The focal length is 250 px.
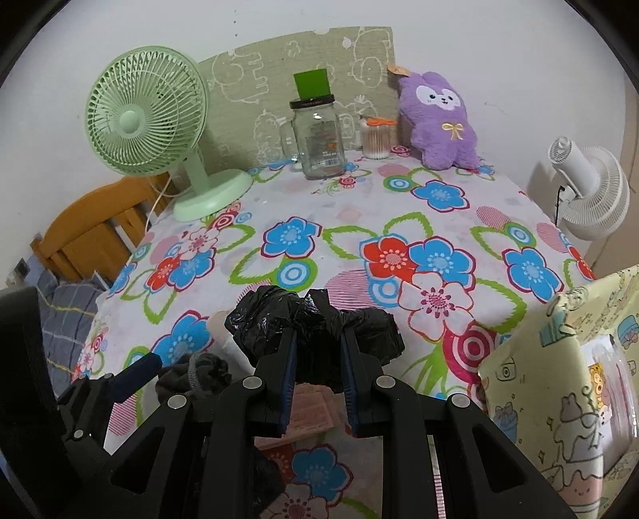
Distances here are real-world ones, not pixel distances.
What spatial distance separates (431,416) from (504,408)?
8.5cm

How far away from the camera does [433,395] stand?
144mm

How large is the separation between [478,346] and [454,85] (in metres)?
0.539

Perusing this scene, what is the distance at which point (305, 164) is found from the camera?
381 millimetres

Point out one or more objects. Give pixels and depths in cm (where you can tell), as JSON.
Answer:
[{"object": "bench", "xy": [351, 208], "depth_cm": 31.8}, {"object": "plush toy", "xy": [439, 120], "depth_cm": 32.5}, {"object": "glass jar", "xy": [319, 138]}, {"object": "desk fan", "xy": [147, 132], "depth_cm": 23.6}, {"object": "box", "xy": [567, 383]}]

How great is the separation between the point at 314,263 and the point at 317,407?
14.7 cm

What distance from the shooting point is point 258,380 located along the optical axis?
0.256 ft

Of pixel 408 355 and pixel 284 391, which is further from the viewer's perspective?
pixel 408 355

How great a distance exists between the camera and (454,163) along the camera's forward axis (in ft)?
1.190

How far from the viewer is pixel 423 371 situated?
0.158 metres

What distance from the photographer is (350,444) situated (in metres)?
0.133

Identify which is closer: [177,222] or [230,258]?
[230,258]

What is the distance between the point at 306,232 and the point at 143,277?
254mm

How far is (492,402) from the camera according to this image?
0.365ft

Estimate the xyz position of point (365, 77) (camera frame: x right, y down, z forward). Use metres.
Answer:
(0.096, -0.393, 0.372)

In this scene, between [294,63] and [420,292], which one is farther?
[294,63]

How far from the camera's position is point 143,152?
258 millimetres

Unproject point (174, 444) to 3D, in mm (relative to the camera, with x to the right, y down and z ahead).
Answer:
(-39, 47, 47)
